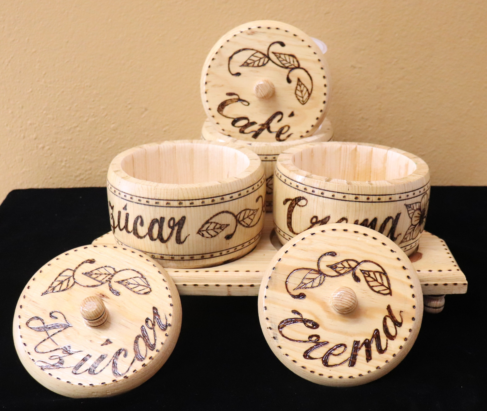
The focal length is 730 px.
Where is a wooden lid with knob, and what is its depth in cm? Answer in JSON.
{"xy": [96, 321], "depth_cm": 50.0}
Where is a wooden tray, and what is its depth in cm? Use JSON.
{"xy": [259, 259], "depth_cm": 57.7}
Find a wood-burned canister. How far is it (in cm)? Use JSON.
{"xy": [187, 201], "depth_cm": 52.9}
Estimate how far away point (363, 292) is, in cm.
50.3
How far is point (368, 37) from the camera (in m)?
0.723
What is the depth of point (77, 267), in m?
0.537
